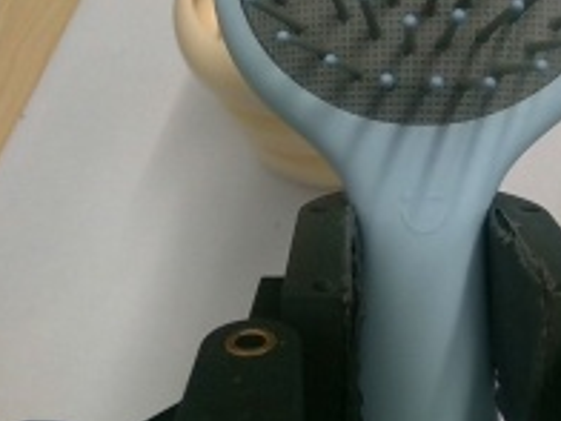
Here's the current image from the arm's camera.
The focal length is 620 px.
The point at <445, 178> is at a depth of 3.5 in.
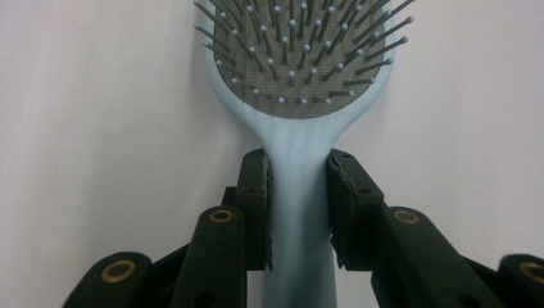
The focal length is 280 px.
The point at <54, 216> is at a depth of 4.6 in.
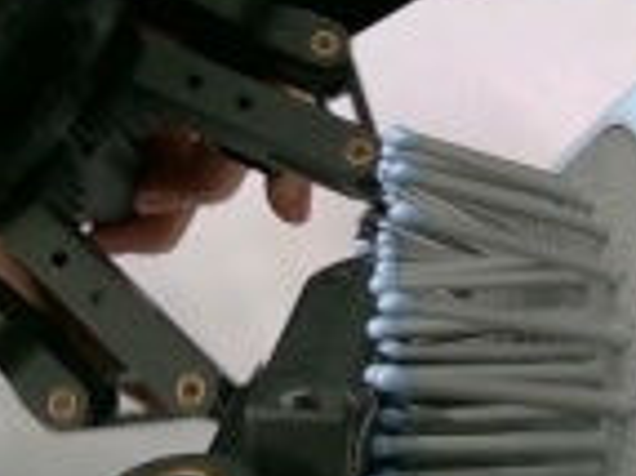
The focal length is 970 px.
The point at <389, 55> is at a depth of 22.2 in.
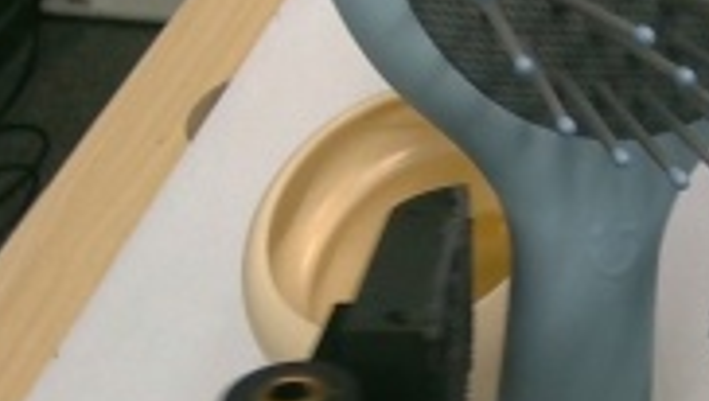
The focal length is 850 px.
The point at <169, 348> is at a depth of 14.2 in.
